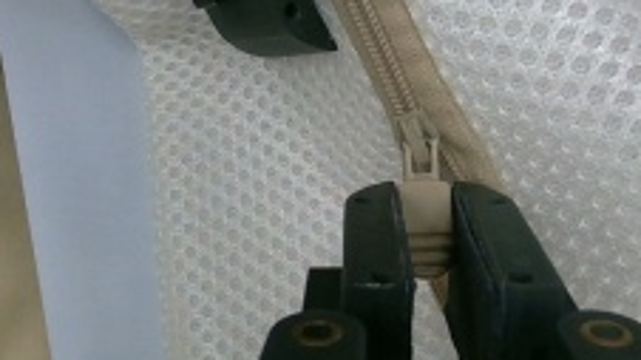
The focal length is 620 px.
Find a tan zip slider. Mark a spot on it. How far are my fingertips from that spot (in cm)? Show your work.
Where the fingertips would meet: at (419, 231), depth ~ 11.2 cm
Tan zip slider: at (424, 188), depth ~ 9.6 cm
Ahead = object depth - fingertip depth = 9.6 - 11.2 = -1.6 cm
Right of the fingertips ~ -0.1 cm
Down from the fingertips ~ -0.8 cm
Distance = sqrt(ahead**2 + right**2 + down**2) = sqrt((-1.6)**2 + (-0.1)**2 + (-0.8)**2) = 1.8 cm
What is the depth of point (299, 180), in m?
0.14
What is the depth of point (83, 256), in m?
0.16
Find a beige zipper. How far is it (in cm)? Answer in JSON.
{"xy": [443, 151], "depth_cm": 10.3}
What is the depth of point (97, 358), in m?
0.15
